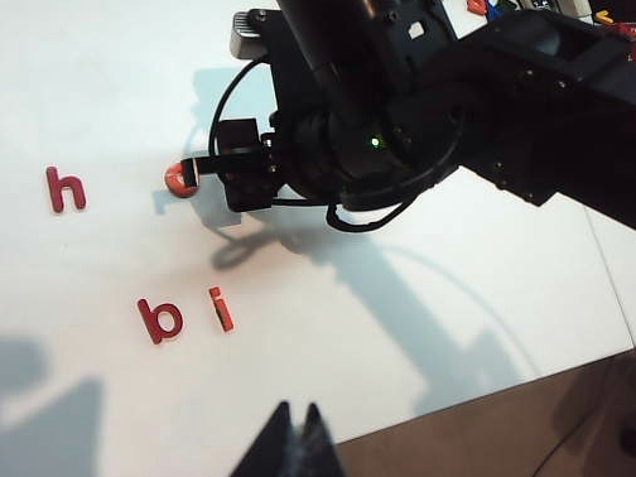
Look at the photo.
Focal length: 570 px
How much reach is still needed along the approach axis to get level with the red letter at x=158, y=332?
Approximately 22.9cm.

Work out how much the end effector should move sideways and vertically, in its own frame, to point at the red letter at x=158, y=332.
Left 12.4cm / down 19.1cm.

